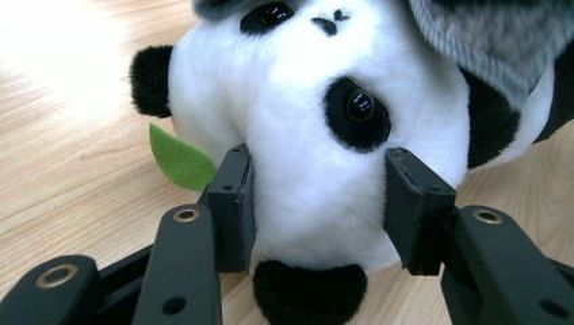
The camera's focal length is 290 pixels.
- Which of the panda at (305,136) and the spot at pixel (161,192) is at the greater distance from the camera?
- The spot at pixel (161,192)
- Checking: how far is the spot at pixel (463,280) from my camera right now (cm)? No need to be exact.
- About 6 cm
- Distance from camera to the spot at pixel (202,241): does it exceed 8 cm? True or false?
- False
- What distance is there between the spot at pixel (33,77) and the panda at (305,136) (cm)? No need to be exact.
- About 19 cm
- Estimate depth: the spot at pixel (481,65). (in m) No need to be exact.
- About 0.09 m
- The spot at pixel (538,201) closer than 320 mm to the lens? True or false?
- True
